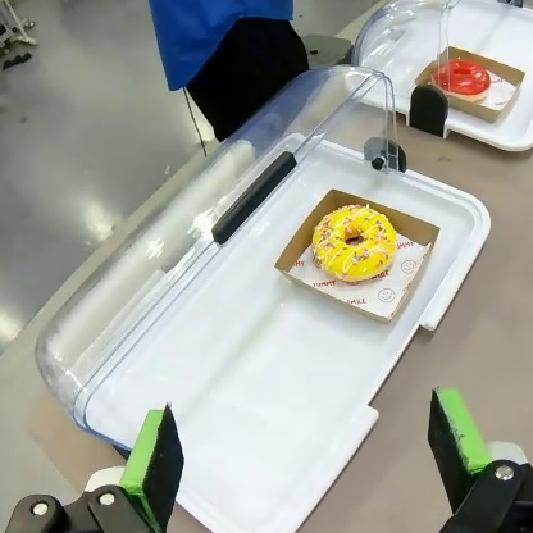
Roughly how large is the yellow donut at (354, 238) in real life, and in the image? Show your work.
Actual size ~ 9.2 cm
Edges: (313, 243), (396, 243)
Size in the image = 396 - 313 = 83 px
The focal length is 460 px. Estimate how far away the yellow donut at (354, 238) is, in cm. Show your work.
Distance from the camera = focal length * actual size / size in the image = 460 * 9.2 / 83 = 51.0 cm
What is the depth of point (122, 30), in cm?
308.5
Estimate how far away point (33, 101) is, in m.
2.739
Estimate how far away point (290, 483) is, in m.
0.402
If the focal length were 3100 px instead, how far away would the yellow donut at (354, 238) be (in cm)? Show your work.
Distance from the camera = focal length * actual size / size in the image = 3100 * 9.2 / 83 = 343.6 cm
